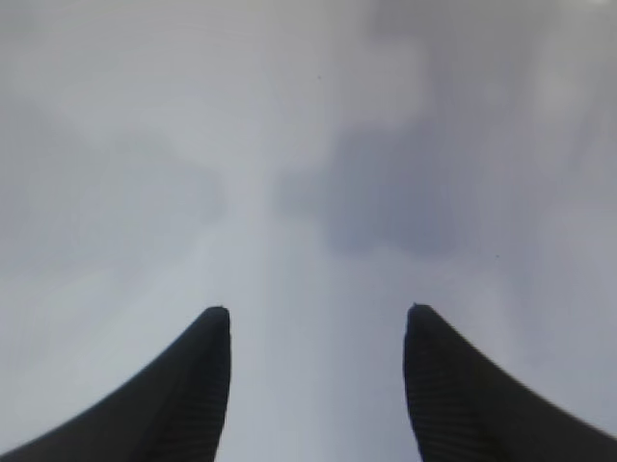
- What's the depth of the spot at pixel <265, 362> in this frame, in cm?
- The spot at pixel <265, 362> sits about 23.0 centimeters away.
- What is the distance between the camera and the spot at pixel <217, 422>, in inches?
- 4.2 inches or so.
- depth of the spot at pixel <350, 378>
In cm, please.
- That's 23.3 centimeters.
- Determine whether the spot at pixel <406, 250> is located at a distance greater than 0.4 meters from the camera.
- No.
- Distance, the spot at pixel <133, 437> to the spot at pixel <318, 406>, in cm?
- Looks like 17.8 centimeters.
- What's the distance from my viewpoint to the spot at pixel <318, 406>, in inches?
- That's 9.1 inches.
